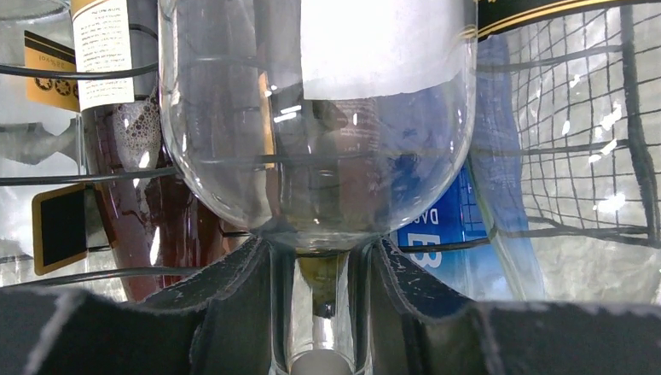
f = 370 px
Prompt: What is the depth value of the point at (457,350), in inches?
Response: approximately 1.7 in

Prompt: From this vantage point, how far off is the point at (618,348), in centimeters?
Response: approximately 3.1 cm

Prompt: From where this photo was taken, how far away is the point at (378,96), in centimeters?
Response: approximately 9.6 cm

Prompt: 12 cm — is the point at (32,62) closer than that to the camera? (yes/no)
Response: no

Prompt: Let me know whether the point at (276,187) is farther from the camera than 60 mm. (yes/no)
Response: yes

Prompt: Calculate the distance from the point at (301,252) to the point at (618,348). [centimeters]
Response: approximately 9.3 cm

